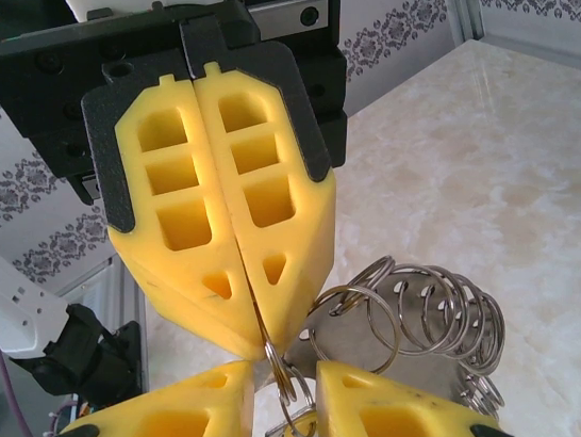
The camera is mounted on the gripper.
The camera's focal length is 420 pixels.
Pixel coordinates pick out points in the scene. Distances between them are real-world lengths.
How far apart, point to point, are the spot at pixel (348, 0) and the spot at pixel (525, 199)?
I get 44.7 cm.
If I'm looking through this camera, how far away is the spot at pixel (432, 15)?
The depth is 75.7 cm.
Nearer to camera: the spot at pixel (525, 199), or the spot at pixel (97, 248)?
The spot at pixel (525, 199) is closer.
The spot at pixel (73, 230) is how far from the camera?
75.4 cm, roughly.
